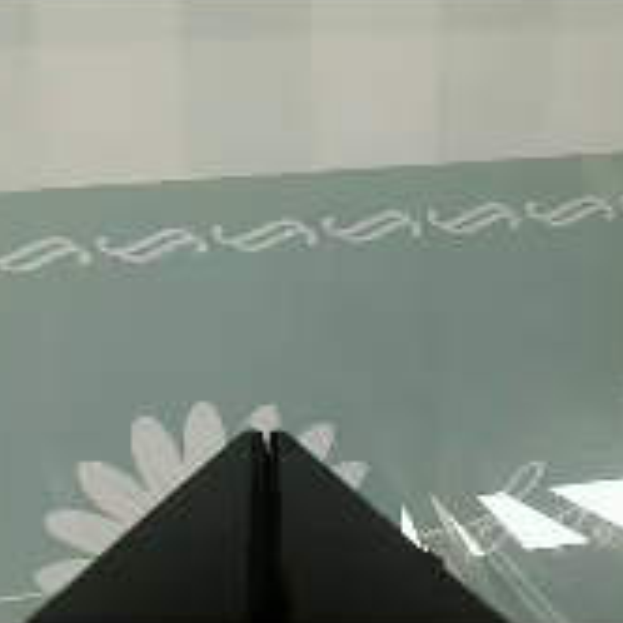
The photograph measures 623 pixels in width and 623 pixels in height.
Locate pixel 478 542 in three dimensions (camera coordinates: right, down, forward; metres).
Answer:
(0.062, 0.086, 0.335)

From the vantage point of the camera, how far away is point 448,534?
1.083 feet

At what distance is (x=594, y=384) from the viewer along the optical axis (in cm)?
33.1

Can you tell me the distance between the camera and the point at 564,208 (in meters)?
0.308

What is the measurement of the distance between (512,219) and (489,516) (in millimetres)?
110

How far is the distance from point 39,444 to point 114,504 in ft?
0.105

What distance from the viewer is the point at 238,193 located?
27.6cm

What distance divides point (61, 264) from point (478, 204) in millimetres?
135

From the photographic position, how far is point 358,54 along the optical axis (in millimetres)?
275

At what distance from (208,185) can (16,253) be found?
60 millimetres

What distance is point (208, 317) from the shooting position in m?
0.283

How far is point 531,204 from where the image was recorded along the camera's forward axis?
0.997 ft

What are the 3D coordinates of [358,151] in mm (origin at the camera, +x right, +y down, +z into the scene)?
(15, -50, 283)

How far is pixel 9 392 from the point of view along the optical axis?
272mm

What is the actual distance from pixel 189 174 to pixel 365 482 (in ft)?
0.405

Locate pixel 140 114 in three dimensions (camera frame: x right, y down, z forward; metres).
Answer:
(-0.050, -0.057, 0.261)

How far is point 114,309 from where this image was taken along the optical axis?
0.900ft

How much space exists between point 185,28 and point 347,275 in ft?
0.298
